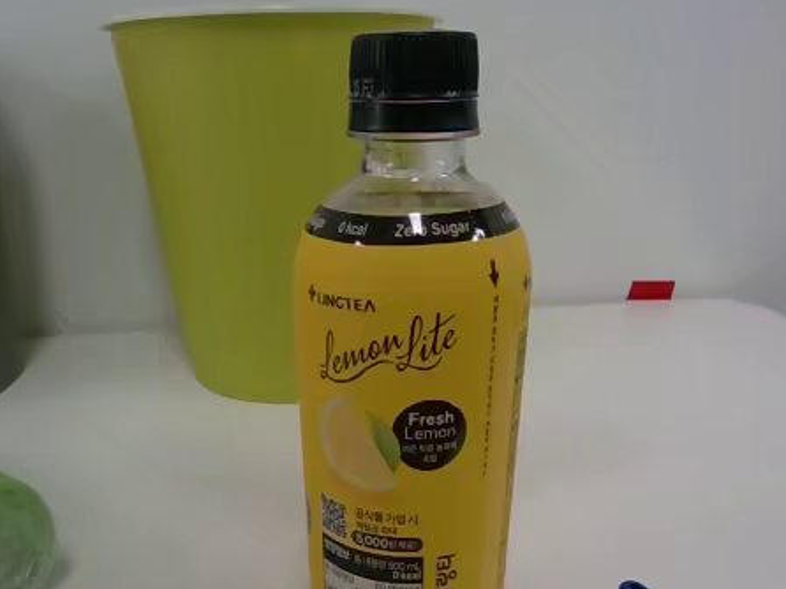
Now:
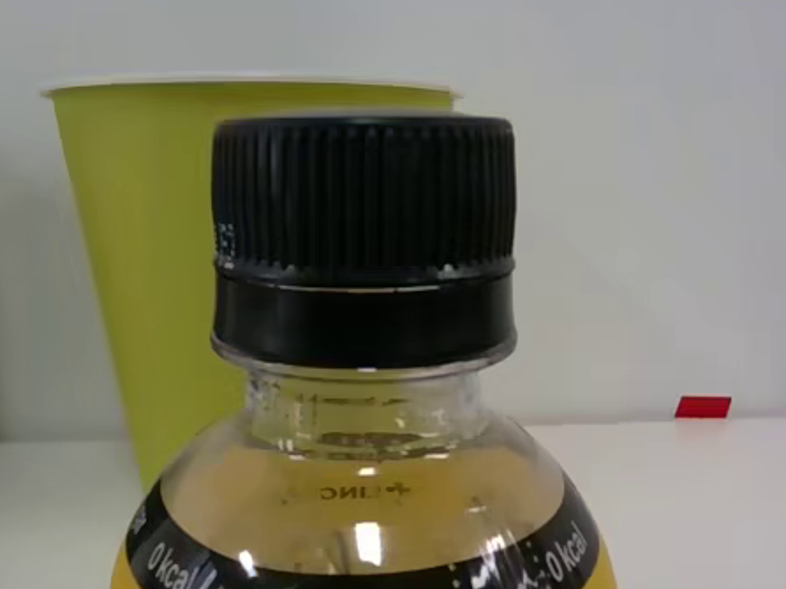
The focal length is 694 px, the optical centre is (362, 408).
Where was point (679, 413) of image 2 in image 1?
[630, 296]
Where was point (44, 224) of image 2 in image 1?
[89, 143]
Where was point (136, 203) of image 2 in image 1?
[188, 113]
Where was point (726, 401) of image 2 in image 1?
[671, 284]
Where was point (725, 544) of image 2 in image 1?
[654, 381]
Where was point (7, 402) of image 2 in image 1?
[61, 301]
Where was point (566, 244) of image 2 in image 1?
[530, 149]
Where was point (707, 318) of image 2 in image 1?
[652, 211]
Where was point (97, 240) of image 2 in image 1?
[153, 146]
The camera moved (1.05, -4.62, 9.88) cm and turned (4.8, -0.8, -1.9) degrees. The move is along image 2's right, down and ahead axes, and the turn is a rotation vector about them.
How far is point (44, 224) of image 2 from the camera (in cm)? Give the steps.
Same point in image 1: (89, 143)
Lens distortion: small
With the camera's turn undone = (89, 143) rotated by (-4.8, 0.8, 1.9) degrees = (115, 201)
Disparity in x = 115 - 44 = 71 px
Pixels from centre = 115 - 362 = -247 px
Depth = (focal length * move right - pixels from centre * move ahead) / disparity = (694 * 1.05 - (-247) * 9.88) / 71 = (728.7 - (-2440.36)) / 71 = 3169.06 / 71 = 44.6 cm
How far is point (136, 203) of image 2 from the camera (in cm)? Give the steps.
Same point in image 1: (188, 113)
Lens distortion: small
With the camera's turn undone = (188, 113) rotated by (-4.8, 0.8, 1.9) degrees = (212, 175)
Disparity in x = 212 - 136 = 76 px
Pixels from centre = 212 - 362 = -150 px
Depth = (focal length * move right - pixels from centre * move ahead) / disparity = (694 * 1.05 - (-150) * 9.88) / 76 = (728.7 - (-1482)) / 76 = 2210.7 / 76 = 29.1 cm
